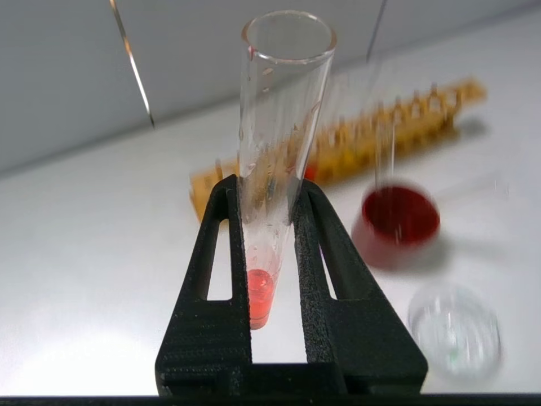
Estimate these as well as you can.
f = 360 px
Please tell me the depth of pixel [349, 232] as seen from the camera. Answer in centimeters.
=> approx. 49.1 cm
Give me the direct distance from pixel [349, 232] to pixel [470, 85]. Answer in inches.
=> approx. 10.2 in
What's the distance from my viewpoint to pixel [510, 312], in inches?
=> approx. 17.3 in
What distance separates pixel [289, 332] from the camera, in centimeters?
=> approx. 41.9 cm
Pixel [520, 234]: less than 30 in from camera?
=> yes
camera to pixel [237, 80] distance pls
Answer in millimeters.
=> approx. 595 mm
